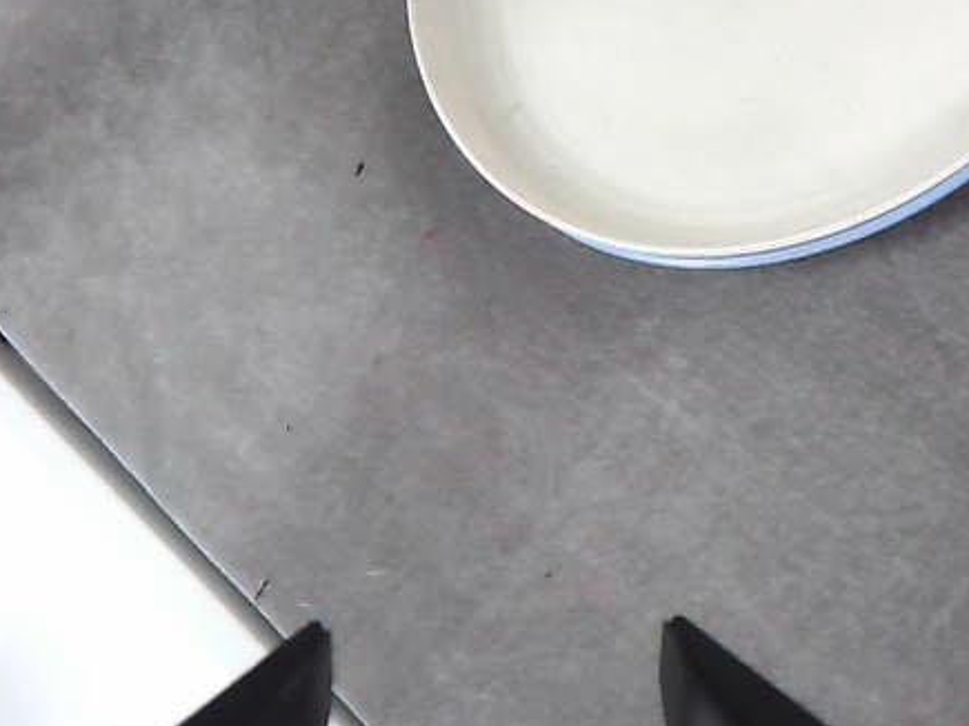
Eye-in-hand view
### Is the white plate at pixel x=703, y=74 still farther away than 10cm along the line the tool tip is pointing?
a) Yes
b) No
a)

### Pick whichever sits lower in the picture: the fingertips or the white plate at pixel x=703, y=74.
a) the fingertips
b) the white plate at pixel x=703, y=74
a)

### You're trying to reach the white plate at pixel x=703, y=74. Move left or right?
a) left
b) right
b)

